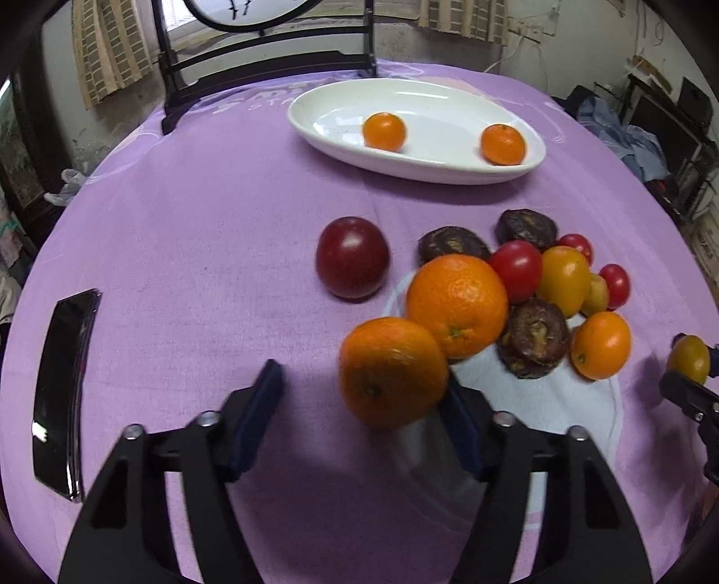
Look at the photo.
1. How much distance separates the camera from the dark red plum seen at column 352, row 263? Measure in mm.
121 millimetres
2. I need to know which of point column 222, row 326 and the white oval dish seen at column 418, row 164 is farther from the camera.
the white oval dish seen at column 418, row 164
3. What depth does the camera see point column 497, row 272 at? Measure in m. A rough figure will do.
0.11 metres
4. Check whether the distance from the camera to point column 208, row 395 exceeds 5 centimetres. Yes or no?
yes
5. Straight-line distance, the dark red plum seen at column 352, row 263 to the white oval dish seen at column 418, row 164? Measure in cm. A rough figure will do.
8 centimetres
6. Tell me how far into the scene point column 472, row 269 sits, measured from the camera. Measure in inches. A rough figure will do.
4 inches
